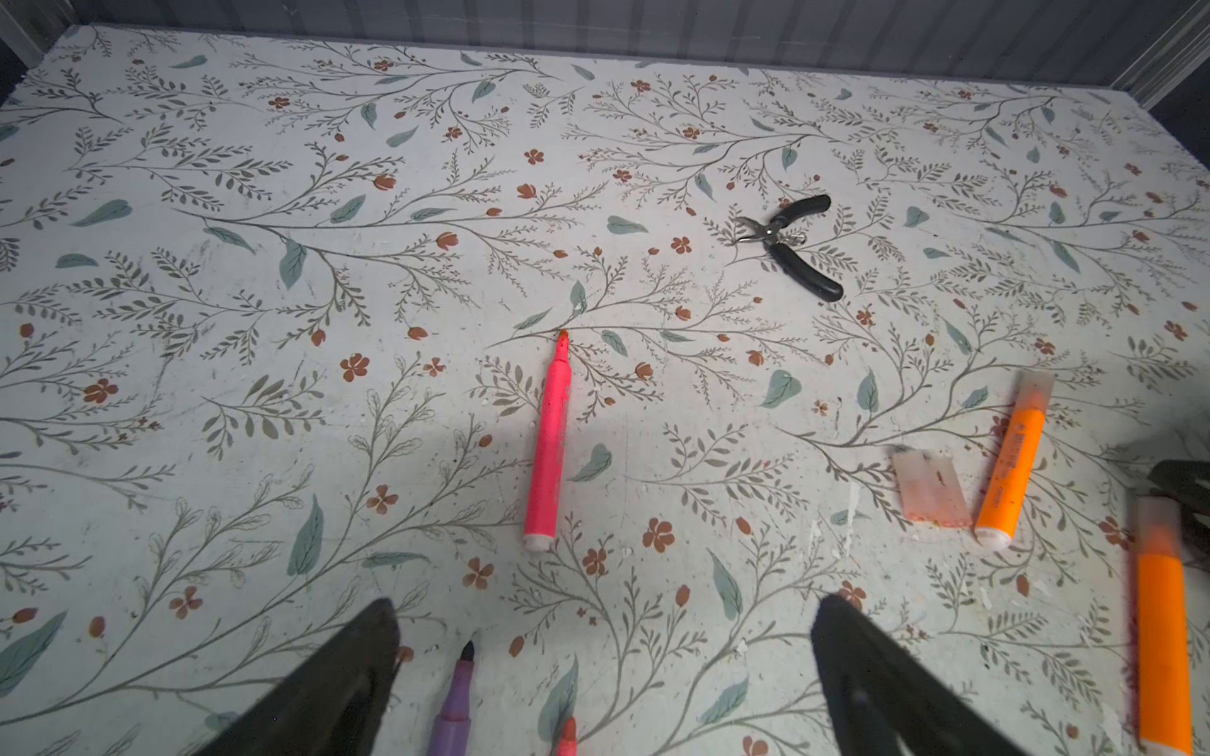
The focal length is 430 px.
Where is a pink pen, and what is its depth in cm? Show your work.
Position in the image: (552, 423)
Endpoints: (538, 551), (562, 330)
Span in the image = √((562 - 538)² + (551 - 330)²) = 222 px
Real span ≈ 12.1 cm
Distance from the camera = focal length × real span / span in the image = 430 × 12.1 / 222 = 23.4 cm
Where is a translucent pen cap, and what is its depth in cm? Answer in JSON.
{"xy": [1040, 382], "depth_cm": 28.5}
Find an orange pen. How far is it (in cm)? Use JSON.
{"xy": [1023, 436], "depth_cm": 26.3}
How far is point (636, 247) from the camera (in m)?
0.32
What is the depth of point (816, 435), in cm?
26.3
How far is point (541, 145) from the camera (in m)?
0.36
